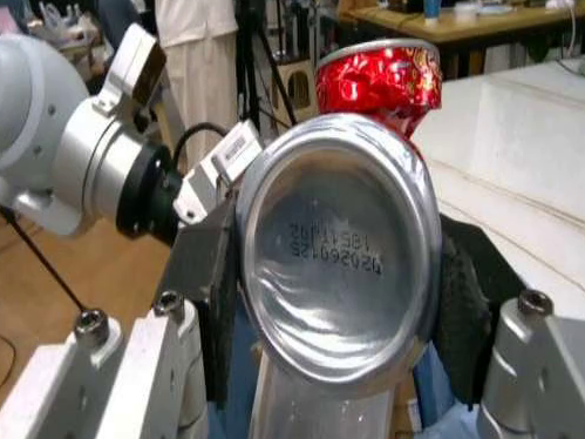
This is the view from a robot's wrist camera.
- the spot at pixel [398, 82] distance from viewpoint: 5.6 inches
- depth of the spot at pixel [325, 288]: 4.7 inches
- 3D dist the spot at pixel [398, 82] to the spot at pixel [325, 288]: 2.6 inches
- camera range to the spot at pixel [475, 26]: 59.8 inches
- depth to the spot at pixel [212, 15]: 48.7 inches
